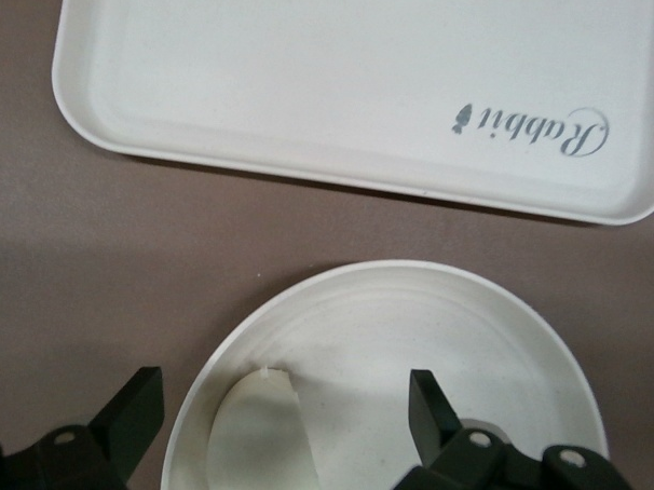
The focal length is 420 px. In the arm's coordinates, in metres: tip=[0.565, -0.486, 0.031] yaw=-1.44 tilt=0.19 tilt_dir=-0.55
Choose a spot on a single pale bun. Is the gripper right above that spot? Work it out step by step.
Single pale bun: pixel (260, 432)
Where the gripper would land: (284, 384)
Error right in the picture ≈ -0.011 m
Error up in the picture ≈ -0.014 m
Picture right, in the arm's axes = (cos(yaw), sin(yaw)) = (cos(-1.44), sin(-1.44)) = (0.130, -0.991)
Picture up, in the arm's axes = (-sin(yaw), cos(yaw)) = (0.991, 0.130)
Move = error right · picture right + error up · picture up = -0.011 · (0.130, -0.991) + (-0.014) · (0.991, 0.130) = (-0.015, 0.009) m
Target = tip + move = (0.565, -0.486) + (-0.015, 0.009) = (0.550, -0.477) m
Length of the move = √((-0.015)² + 0.009²) = 0.017 m
Lined up (within 0.02 m)? 0.017 < 0.02, so yes
